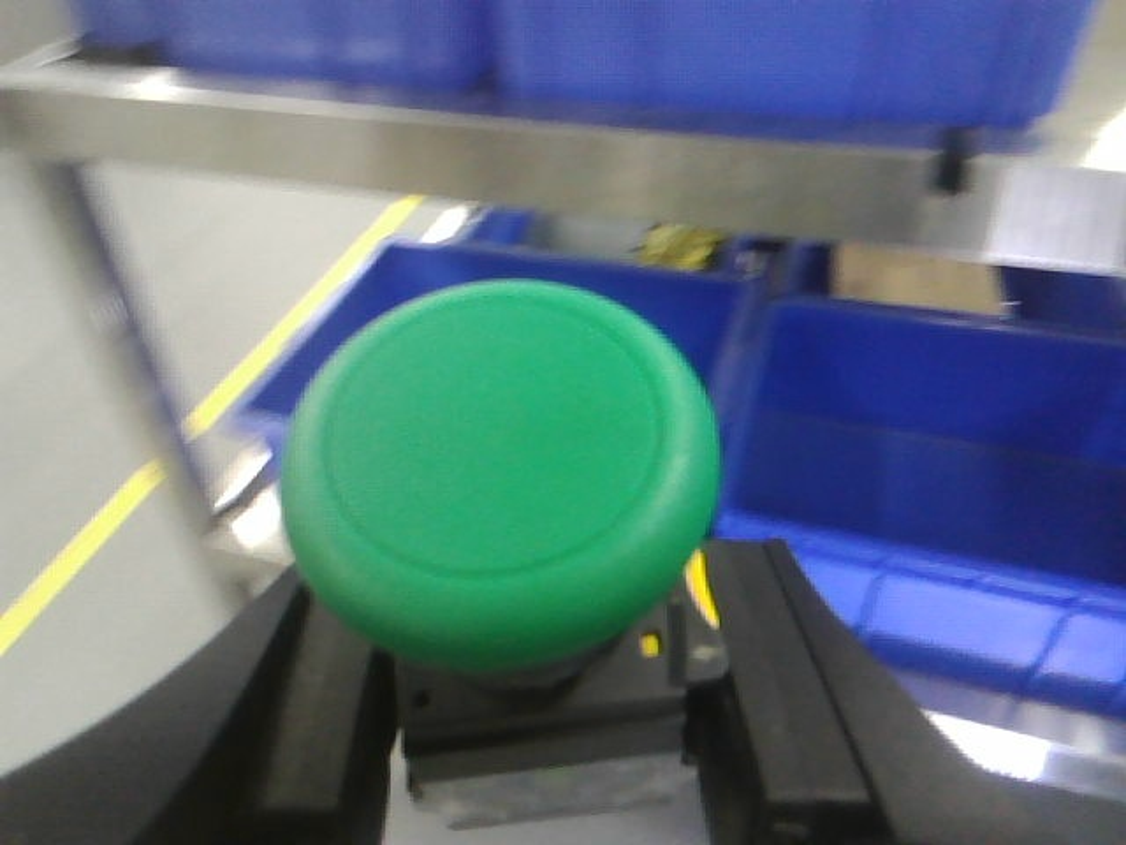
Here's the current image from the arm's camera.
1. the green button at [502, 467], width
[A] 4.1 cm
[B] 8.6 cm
[A] 4.1 cm
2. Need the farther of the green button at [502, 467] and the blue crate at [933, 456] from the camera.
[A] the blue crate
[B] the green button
[A] the blue crate
